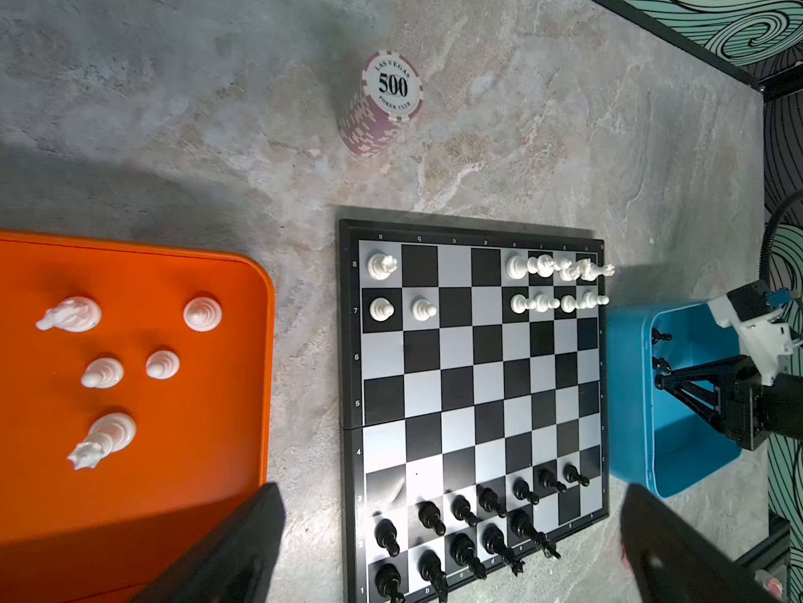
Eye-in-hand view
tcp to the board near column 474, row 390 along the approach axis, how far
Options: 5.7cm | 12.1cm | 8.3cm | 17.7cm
17.7cm

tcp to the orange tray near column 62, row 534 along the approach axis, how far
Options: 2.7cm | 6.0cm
6.0cm

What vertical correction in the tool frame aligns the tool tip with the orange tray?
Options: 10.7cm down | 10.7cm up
10.7cm down

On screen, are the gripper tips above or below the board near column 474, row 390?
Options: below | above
below

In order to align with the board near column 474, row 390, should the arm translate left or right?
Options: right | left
right

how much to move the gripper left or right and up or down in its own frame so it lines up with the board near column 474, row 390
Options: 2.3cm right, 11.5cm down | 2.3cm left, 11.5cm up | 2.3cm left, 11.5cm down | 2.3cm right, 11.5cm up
2.3cm right, 11.5cm down

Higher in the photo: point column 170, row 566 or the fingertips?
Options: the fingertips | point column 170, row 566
the fingertips

